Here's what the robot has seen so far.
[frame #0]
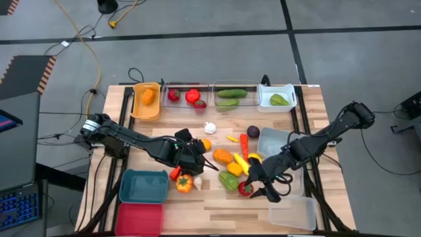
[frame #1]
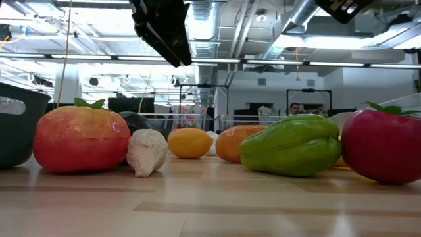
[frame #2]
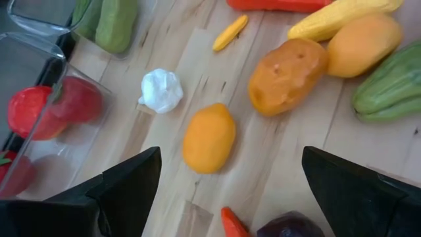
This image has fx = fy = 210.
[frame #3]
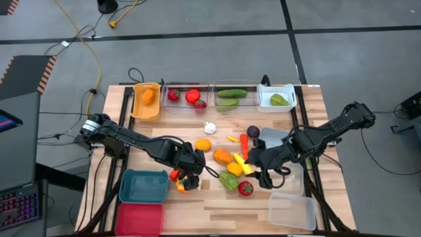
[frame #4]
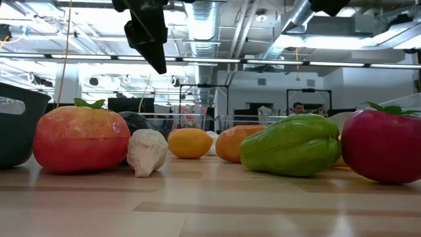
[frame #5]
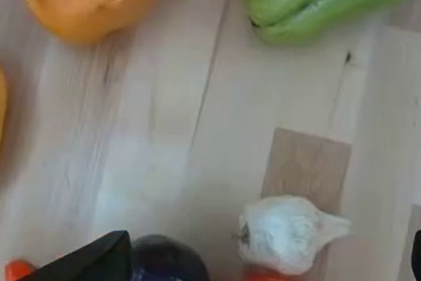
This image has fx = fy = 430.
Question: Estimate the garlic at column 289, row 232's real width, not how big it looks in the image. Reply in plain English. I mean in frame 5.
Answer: Close to 4.7 centimeters.

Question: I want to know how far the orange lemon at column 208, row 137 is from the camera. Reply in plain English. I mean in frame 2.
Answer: Approximately 22.5 centimeters.

